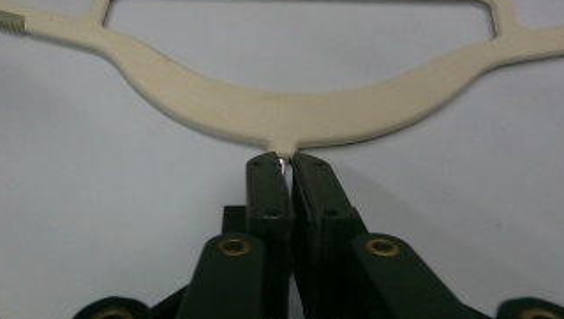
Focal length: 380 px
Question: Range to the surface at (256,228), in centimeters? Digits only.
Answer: 7.2

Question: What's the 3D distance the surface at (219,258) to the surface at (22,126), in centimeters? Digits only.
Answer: 9.8

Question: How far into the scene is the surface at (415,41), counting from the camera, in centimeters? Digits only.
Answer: 13.7

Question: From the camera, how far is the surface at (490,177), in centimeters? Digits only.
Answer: 11.5

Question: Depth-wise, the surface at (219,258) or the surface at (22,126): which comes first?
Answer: surface at (219,258)

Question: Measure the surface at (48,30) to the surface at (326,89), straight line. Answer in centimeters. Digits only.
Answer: 10.4

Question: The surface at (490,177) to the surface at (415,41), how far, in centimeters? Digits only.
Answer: 5.3

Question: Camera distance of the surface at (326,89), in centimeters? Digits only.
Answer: 12.7

